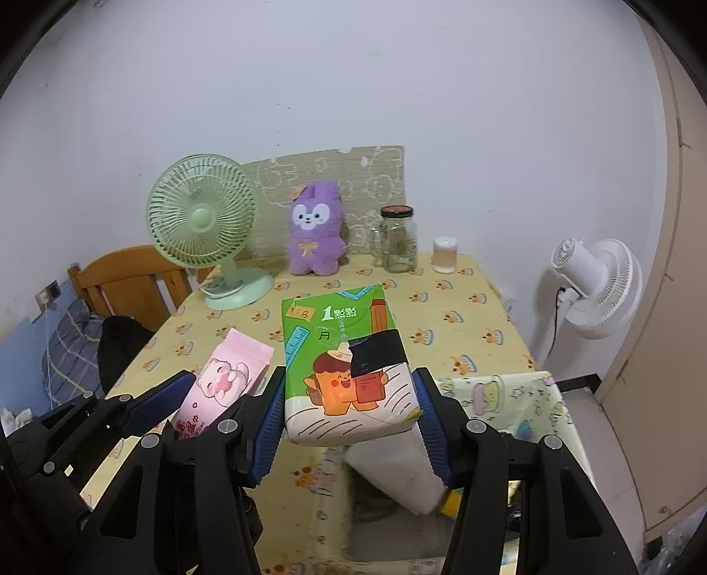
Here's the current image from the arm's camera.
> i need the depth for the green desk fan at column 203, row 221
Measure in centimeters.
40.1
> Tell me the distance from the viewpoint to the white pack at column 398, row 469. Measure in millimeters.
175
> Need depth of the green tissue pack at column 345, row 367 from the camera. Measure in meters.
0.108
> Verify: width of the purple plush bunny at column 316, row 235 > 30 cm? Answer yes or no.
No.
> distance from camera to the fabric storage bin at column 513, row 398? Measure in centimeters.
20.5
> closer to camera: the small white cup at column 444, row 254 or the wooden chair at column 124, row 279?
small white cup
